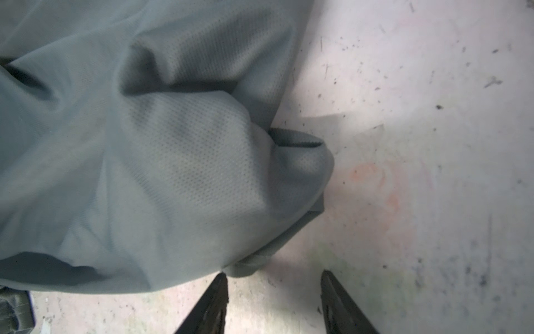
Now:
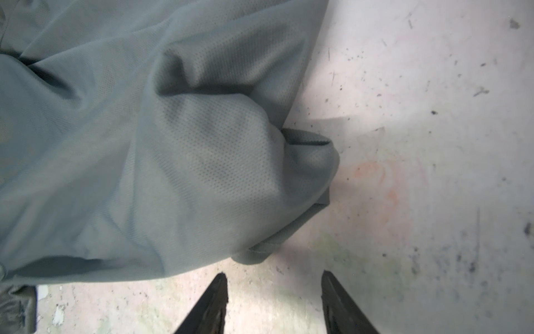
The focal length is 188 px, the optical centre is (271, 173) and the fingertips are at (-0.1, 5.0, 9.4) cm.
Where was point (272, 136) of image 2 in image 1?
[255, 140]
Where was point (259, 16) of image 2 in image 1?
[239, 0]
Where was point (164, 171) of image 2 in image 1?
[137, 181]
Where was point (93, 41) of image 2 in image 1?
[68, 36]
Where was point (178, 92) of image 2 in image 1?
[149, 91]
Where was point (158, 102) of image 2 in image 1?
[123, 102]
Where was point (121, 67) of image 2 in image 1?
[97, 64]
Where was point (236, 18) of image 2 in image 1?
[213, 4]
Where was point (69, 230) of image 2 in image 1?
[52, 238]
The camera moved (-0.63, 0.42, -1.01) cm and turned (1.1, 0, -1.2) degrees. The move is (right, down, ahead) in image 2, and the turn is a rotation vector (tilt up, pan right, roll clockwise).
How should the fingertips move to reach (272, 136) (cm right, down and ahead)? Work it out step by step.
In image 1: (255, 140)
Lens distortion: small
Without the rotation = (255, 140) rotated by (-1.1, 0, 1.2) degrees = (256, 143)
Parallax in x = 256 − 272 = -16 px
Pixels from centre = 256 − 271 = -15 px
Depth = (focal length × move right − pixels from centre × move ahead) / parallax = (188 × (-0.63) − (-15) × (-1.01)) / (-16) = (-118.44 − 15.15) / (-16) = -133.59 / (-16) = 8.3 cm
Right of the camera = (x − centre x) × depth / focal length = (272 − 271) × 8.3 / 188 = 0.0 cm
Down from the camera = (y − centre y) × depth / focal length = (136 − 173) × 8.3 / 188 = -1.6 cm
Offset = (right, down, depth) − fingertips = (0.0, -1.6, 8.3) − (-0.1, 5.0, 9.4) = (0.1, -6.6, -1.1) cm
If I closed now, would that point be between the fingertips? no
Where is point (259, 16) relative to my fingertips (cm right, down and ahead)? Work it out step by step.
In image 1: (239, 0)
Lens distortion: small
Without the rotation = (239, 0) rotated by (-1.1, 0, 1.2) degrees = (243, 6)
Parallax in x = 243 − 259 = -16 px
Pixels from centre = 243 − 271 = -28 px
Depth = (focal length × move right − pixels from centre × move ahead) / parallax = (188 × (-0.63) − (-28) × (-1.01)) / (-16) = (-118.44 − 28.28) / (-16) = -146.72 / (-16) = 9.2 cm
Right of the camera ≈ -0.6 cm
Down from the camera ≈ -7.3 cm
Offset = (right, down, depth) − fingertips = (-0.6, -7.3, 9.2) − (-0.1, 5.0, 9.4) = (-0.5, -12.3, -0.2) cm
If I closed now, would that point be between the fingertips? no
